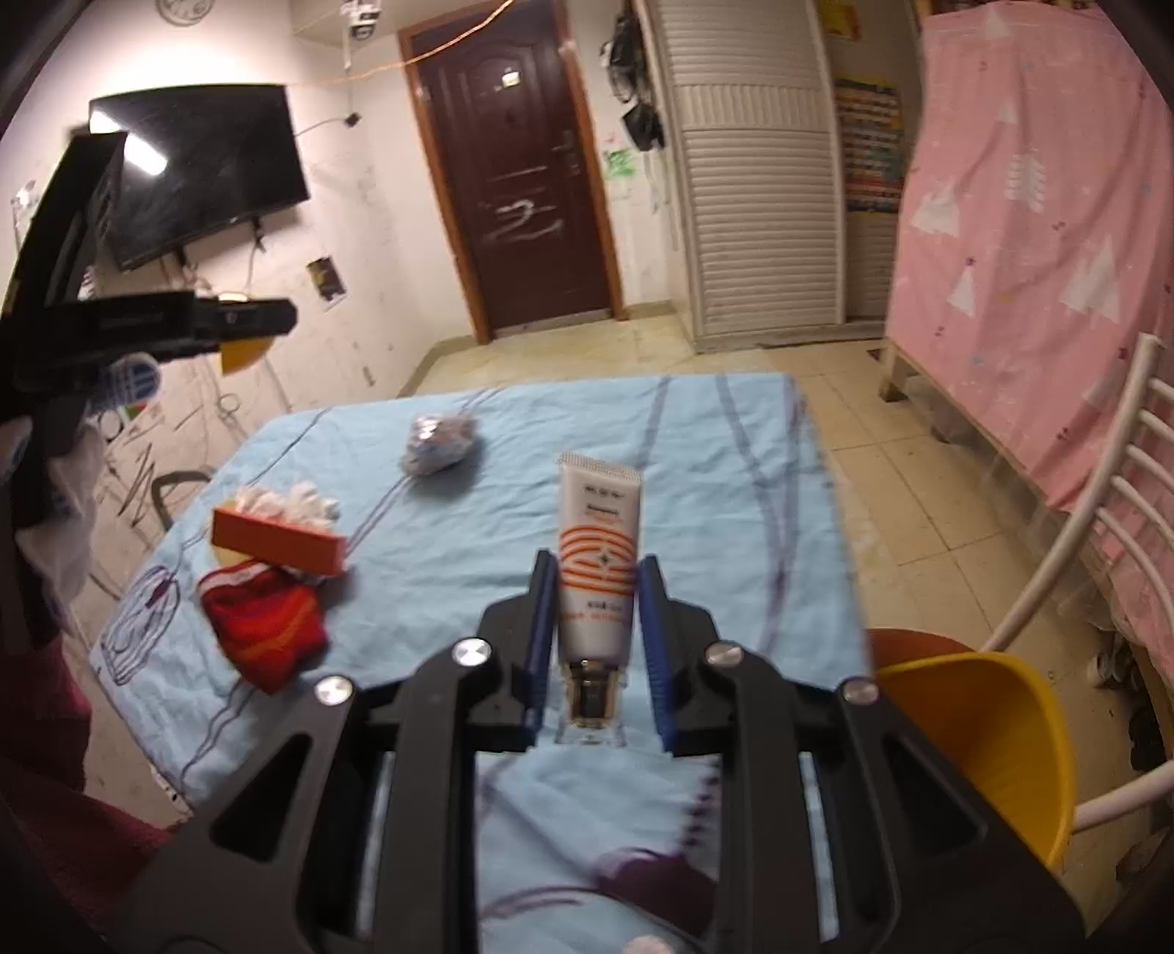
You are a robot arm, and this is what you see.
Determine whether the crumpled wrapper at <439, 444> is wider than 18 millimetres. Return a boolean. true
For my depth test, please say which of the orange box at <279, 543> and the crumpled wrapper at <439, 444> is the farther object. the crumpled wrapper
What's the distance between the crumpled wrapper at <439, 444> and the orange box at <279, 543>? about 12.5 centimetres
